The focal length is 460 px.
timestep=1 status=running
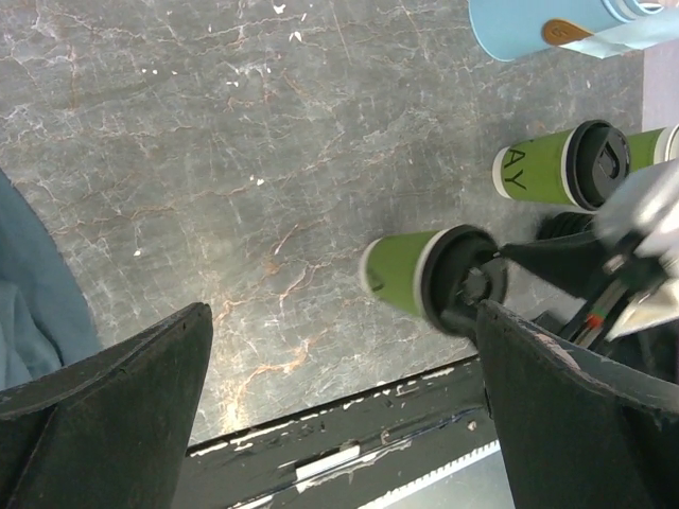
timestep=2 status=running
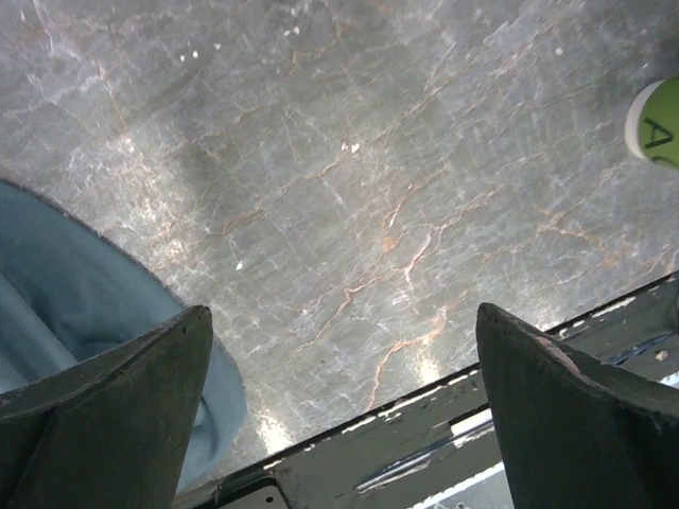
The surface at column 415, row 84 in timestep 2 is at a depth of 11.9 inches.
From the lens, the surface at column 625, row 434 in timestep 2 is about 2.7 inches away.
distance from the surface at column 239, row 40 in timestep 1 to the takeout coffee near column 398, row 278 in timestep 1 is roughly 9.0 inches
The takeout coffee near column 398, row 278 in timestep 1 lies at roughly 14.4 inches from the camera.
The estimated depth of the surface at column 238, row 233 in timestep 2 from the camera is 12.0 inches.
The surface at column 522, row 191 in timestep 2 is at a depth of 13.8 inches.
